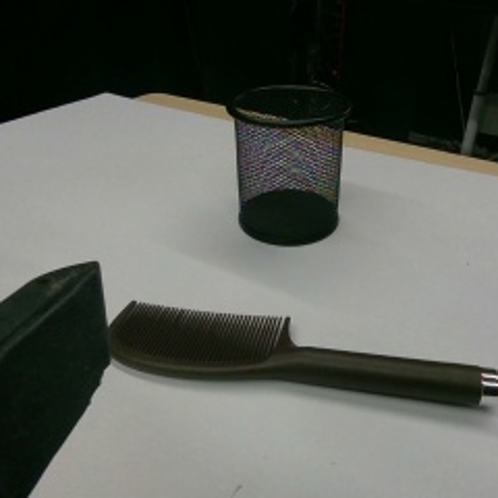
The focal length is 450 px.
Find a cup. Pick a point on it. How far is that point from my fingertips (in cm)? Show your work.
Where the fingertips would meet: at (320, 283), depth ≈ 11.2 cm
Cup: at (293, 127), depth ≈ 29.3 cm
Forward = object depth - fingertip depth = 29.3 - 11.2 = 18.1 cm
Right of the fingertips ≈ -0.3 cm
Down from the fingertips ≈ -8.8 cm
Distance = √(forward² + right² + down²) = √(18.1² + (-0.3)² + (-8.8)²) = 20.1 cm
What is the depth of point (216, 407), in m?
0.23
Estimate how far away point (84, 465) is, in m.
0.20
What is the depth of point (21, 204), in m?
0.40
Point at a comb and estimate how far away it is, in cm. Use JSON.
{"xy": [169, 341], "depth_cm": 25.9}
